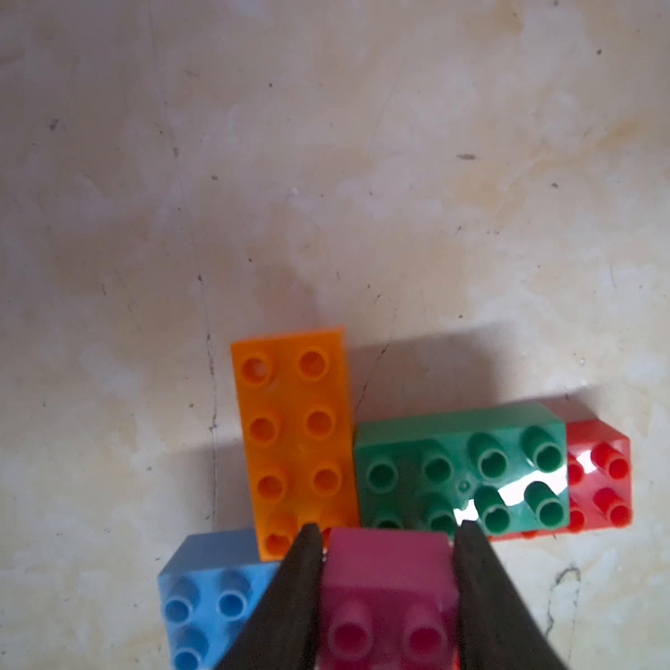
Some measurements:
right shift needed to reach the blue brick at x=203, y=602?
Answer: No.
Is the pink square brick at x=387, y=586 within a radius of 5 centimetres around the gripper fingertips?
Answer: Yes.
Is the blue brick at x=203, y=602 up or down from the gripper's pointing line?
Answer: Down.
